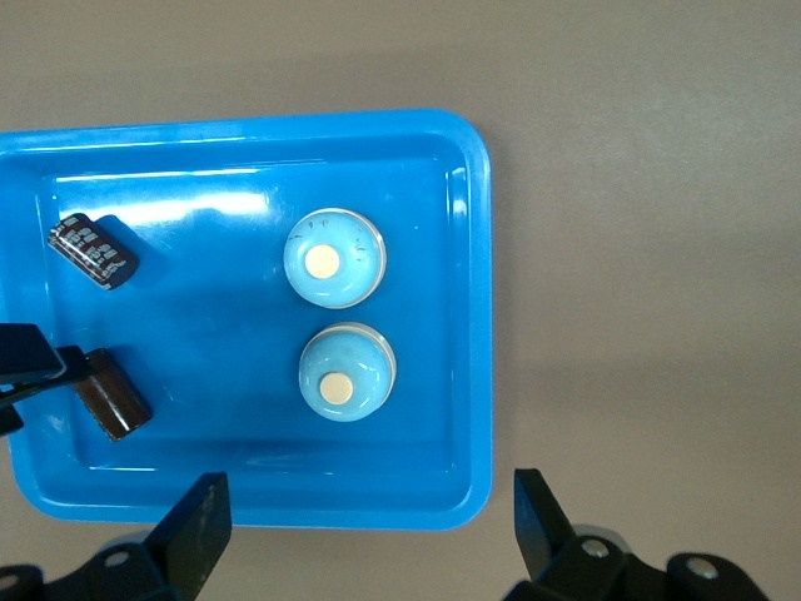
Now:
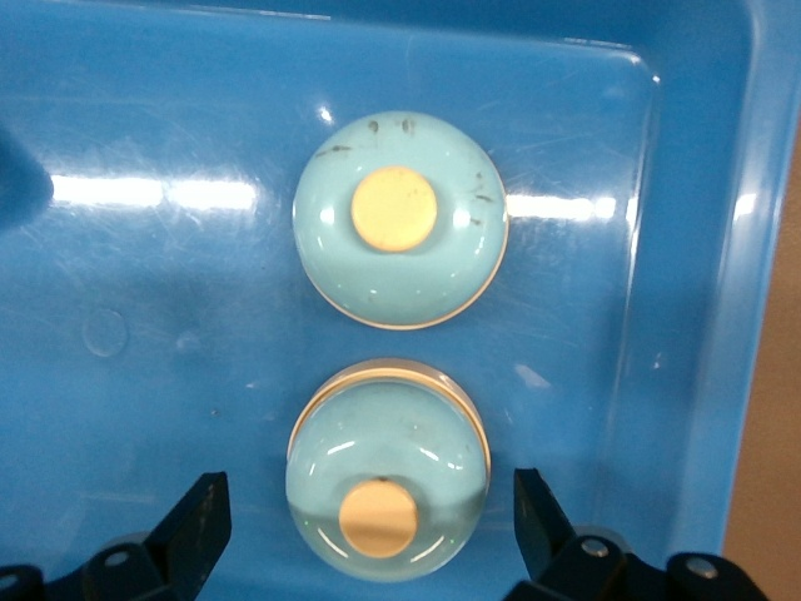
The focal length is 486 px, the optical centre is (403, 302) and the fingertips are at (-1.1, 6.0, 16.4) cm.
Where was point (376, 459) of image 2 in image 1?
[333, 365]
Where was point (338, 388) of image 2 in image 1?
[316, 339]
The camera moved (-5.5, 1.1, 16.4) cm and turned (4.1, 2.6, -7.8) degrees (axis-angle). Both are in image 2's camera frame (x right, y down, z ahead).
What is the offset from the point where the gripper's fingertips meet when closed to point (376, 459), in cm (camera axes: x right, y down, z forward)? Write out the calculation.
In image 1: (333, 365)
Lens distortion: small
Corrected for the turn = (333, 365) rotated by (-4.1, -2.6, 7.8) degrees = (299, 389)
Parallax in x = 299 - 376 = -77 px
Pixels from centre = 299 - 403 = -104 px
Depth = (focal length * move right - pixels from centre * move ahead) / parallax = (486 * (-5.5) - (-104) * 16.4) / (-77) = (-2673 - (-1705.6)) / (-77) = -967.4 / (-77) = 12.6 cm
Right of the camera = (x - centre x) * depth / focal length = (376 - 403) * 12.6 / 486 = -0.7 cm
Down from the camera = (y - centre y) * depth / focal length = (459 - 302) * 12.6 / 486 = 4.1 cm
From the fingertips = (right, down, depth) - fingertips = (-0.7, 4.1, 12.6) - (-1.1, 6.0, 16.4) = (0.4, -1.9, -3.8) cm
Would the fingertips close on that exact spot? no
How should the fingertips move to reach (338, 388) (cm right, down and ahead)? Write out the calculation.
In image 1: (316, 339)
Lens distortion: small
Corrected for the turn = (316, 339) rotated by (-4.1, -2.6, 7.8) degrees = (286, 361)
Parallax in x = 286 - 338 = -52 px
Pixels from centre = 286 - 403 = -117 px
Depth = (focal length * move right - pixels from centre * move ahead) / parallax = (486 * (-5.5) - (-117) * 16.4) / (-52) = (-2673 - (-1918.8)) / (-52) = -754.2 / (-52) = 14.5 cm
Right of the camera = (x - centre x) * depth / focal length = (338 - 403) * 14.5 / 486 = -1.9 cm
Down from the camera = (y - centre y) * depth / focal length = (388 - 302) * 14.5 / 486 = 2.6 cm
From the fingertips = (right, down, depth) - fingertips = (-1.9, 2.6, 14.5) - (-1.1, 6.0, 16.4) = (-0.8, -3.4, -1.9) cm
Would the fingertips close on that exact spot? no
